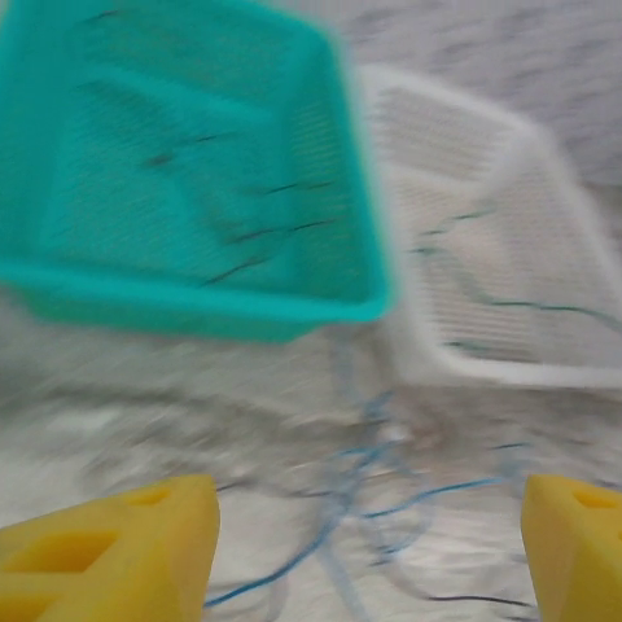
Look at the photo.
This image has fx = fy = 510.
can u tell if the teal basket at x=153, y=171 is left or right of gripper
left
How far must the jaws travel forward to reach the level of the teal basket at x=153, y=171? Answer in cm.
37.7
